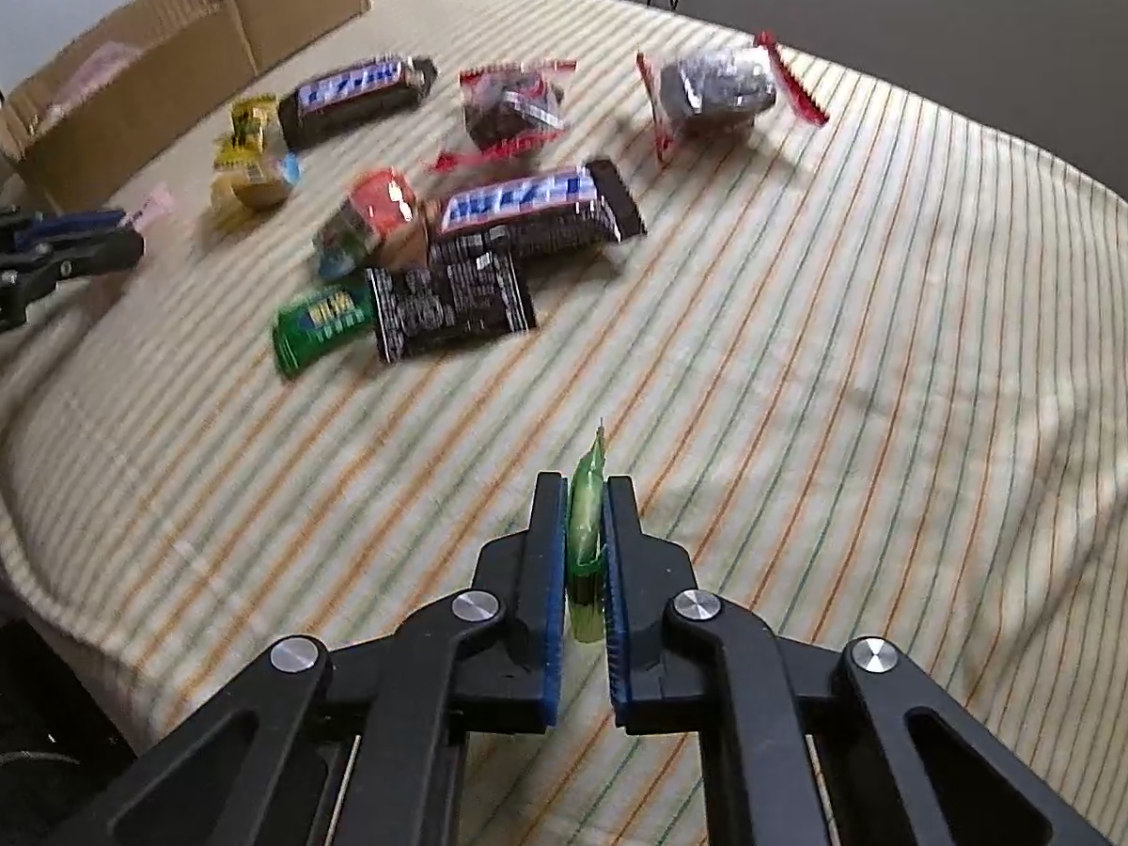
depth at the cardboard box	25.1 centimeters
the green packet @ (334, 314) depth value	18.1 centimeters
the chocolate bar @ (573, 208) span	7.0 centimeters
